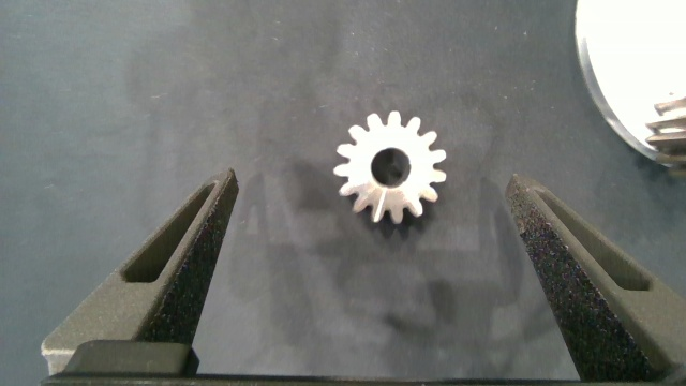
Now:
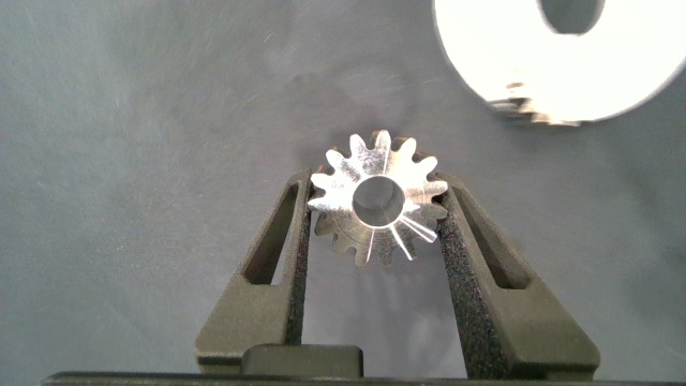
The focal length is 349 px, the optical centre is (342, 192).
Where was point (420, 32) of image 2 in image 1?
[551, 45]
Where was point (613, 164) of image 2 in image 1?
out of view
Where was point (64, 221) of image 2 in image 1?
[73, 234]
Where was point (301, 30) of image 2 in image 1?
[400, 27]
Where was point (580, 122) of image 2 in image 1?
out of view
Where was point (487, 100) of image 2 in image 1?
[629, 139]
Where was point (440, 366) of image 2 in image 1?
out of view
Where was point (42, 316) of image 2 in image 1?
[28, 350]
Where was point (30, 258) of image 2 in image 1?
[25, 276]
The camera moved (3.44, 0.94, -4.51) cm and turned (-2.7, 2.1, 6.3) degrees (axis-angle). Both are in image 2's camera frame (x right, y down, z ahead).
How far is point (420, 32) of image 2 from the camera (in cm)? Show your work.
Same point in image 1: (551, 45)
Lens distortion: small
Corrected for the turn = (551, 45) rotated by (2.7, -2.1, -6.3) degrees = (520, 7)
Shift in x = 520 - 420 = 100 px
Pixels from centre = 520 - 342 = 178 px
Depth = (focal length * move right - pixels from centre * move ahead) / shift = (349 * 3.44 - 178 * (-4.51)) / 100 = (1200.56 - (-802.78)) / 100 = 2003.34 / 100 = 20.0 cm
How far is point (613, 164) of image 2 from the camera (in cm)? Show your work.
Same point in image 1: out of view, so can't triangulate
Estimated depth ≈ 21.0 cm
